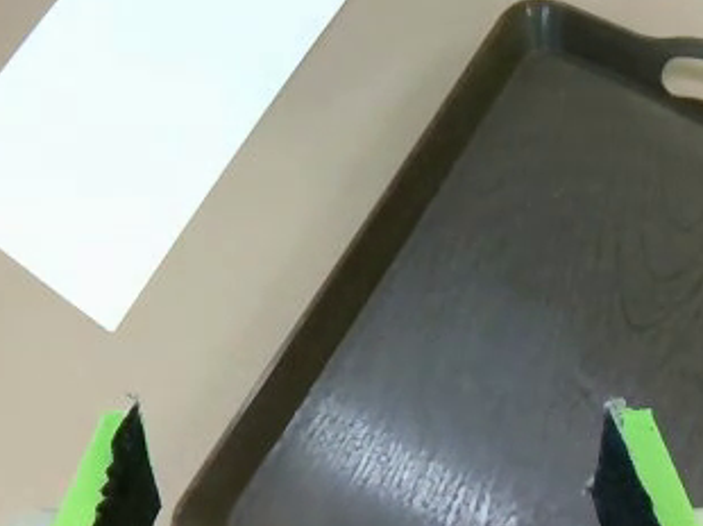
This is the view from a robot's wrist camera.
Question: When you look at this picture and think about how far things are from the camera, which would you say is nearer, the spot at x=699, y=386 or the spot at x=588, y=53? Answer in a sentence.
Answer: From the camera's viewpoint, the closer of the spot at x=699, y=386 and the spot at x=588, y=53 is the spot at x=699, y=386.

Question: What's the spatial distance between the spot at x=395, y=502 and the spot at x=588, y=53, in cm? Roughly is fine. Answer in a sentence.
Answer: A string stretched from the spot at x=395, y=502 to the spot at x=588, y=53 would measure 28 cm.

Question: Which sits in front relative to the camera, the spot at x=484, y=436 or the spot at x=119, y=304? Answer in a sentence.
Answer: Between the spot at x=484, y=436 and the spot at x=119, y=304, the one closer to the camera is the spot at x=484, y=436.

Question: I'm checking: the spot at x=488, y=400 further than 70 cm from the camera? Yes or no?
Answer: No

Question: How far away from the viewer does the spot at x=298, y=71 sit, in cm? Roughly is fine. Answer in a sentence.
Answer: Measured from the camera, the spot at x=298, y=71 is 52 cm away.

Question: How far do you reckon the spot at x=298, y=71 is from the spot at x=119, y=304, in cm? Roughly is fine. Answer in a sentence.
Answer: In the real scene, the spot at x=298, y=71 and the spot at x=119, y=304 are separated by 19 cm, point to point.

